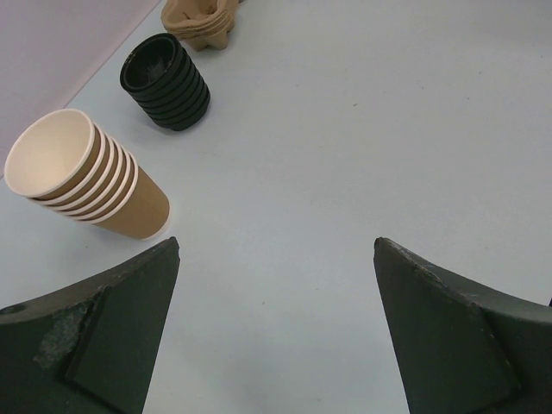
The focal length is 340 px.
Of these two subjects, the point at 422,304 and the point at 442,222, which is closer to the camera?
the point at 422,304

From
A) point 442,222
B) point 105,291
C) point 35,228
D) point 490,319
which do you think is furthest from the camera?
point 35,228

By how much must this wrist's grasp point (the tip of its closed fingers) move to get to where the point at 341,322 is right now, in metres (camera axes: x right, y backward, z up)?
(0.060, -0.163, -0.087)

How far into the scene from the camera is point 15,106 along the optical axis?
528mm

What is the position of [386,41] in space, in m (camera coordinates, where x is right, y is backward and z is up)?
(0.142, -0.441, 0.221)

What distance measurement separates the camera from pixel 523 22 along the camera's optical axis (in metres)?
0.399

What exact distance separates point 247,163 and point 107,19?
1.379ft

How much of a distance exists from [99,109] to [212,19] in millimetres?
234

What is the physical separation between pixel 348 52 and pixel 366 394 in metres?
0.405

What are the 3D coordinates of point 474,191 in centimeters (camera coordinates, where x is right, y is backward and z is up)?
(19.4, -33.2, 1.8)

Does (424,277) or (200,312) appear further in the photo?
(200,312)

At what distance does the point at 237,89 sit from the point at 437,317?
0.442m

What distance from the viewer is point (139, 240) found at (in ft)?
1.336

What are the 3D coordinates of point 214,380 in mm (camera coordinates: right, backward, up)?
(-62, -319, -163)

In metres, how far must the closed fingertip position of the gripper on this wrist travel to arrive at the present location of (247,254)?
0.220

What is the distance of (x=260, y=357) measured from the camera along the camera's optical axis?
317 millimetres

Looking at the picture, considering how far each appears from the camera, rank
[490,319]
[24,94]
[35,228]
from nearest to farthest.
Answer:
[490,319] → [35,228] → [24,94]

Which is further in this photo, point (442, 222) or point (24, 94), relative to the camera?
point (24, 94)

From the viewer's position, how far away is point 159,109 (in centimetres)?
42.0

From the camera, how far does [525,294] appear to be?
11.21 inches

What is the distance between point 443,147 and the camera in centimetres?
35.9

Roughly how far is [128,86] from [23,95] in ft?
0.850

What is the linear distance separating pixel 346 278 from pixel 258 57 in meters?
0.344

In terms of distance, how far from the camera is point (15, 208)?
489 millimetres

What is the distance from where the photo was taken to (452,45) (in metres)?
0.412

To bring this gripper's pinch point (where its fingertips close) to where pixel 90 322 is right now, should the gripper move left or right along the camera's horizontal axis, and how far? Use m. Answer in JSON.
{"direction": "left", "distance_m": 0.044}

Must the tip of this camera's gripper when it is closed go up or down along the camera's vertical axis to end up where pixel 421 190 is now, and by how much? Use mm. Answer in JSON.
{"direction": "up", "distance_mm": 38}
